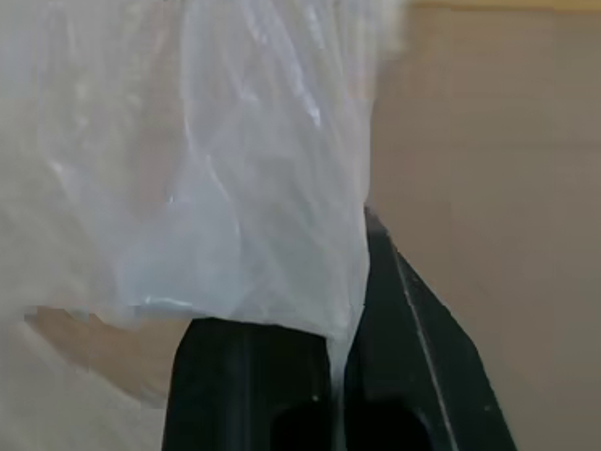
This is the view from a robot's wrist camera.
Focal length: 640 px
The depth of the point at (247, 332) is 6 centimetres.
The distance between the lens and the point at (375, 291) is 7 centimetres.
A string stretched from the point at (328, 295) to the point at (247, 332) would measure 1 centimetre.
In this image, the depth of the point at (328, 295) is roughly 7 centimetres.
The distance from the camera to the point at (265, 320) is 6 centimetres.
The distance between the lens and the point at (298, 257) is 7 centimetres.
